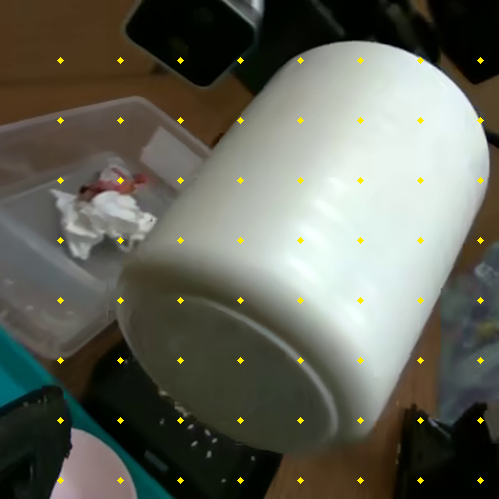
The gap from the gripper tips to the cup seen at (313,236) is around 0.04 m.
